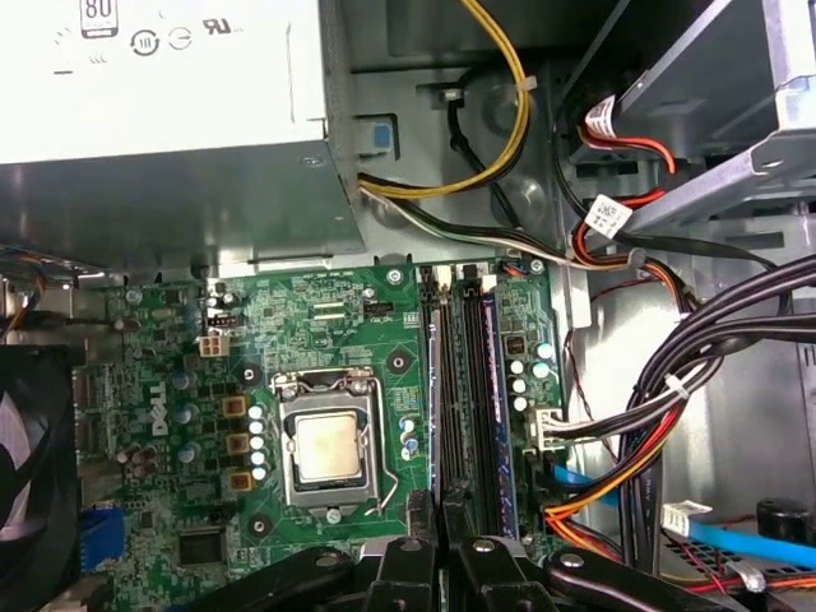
[request] Which direction, right or left, would you tug the green motherboard at pixel (227,407) to get it farther from the middle of the image?
[reply] Left
[request] Shifting the CPU socket which way, right or left in the camera view, would widen the horizontal gap between it and the fan?
[reply] Right
[request] Suppose an object were set at the exact midpoint of the CPU socket and the fan. Would it show up right of the CPU socket in the image?
[reply] No
